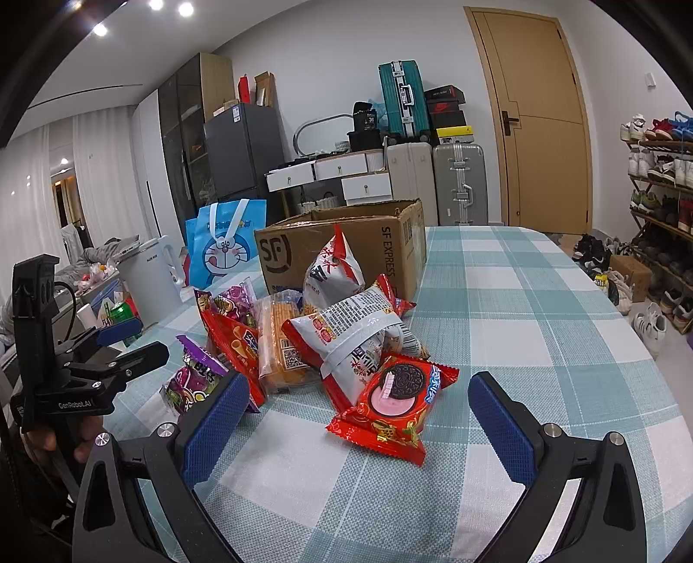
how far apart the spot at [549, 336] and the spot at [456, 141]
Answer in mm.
About 1894 mm apart.
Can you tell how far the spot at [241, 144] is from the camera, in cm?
Approximately 186.6 cm.
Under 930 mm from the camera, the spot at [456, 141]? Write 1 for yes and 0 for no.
0
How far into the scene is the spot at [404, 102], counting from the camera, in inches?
Maybe 58.0 in.
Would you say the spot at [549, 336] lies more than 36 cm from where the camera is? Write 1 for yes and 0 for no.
0
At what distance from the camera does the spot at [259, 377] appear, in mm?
That's 190 mm.
